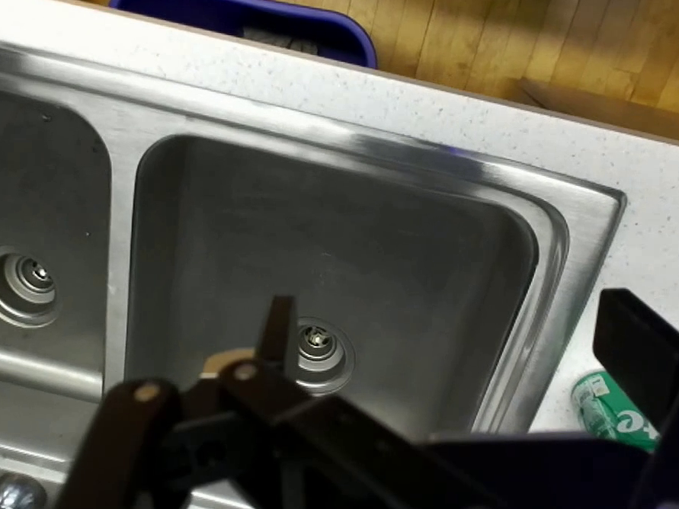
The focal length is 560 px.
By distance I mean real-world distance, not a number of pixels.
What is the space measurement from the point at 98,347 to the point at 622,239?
1.966 feet

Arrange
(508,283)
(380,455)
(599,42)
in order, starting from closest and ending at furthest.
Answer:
(380,455) < (508,283) < (599,42)

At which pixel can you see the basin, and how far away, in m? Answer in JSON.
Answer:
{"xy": [337, 232], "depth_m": 0.610}

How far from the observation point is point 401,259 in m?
0.613

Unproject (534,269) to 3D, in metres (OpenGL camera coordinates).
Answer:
(0.165, -0.013, -0.471)

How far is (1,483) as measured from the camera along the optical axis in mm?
610

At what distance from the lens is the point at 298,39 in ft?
3.107

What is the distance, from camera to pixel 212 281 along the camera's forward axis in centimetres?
65.2

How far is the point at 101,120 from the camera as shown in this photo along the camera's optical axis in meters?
0.484

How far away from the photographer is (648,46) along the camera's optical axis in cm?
119.1

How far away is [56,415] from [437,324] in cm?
47.2

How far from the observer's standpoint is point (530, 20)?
1.185 m

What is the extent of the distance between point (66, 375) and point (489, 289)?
536mm

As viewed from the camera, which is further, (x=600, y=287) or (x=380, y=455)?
(x=600, y=287)

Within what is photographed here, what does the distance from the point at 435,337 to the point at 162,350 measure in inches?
12.65

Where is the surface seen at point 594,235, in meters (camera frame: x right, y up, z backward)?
(0.210, 0.016, -0.460)

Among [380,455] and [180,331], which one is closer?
[380,455]

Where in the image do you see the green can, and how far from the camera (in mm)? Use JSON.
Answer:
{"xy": [611, 411], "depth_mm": 504}

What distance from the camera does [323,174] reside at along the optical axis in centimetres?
58.6
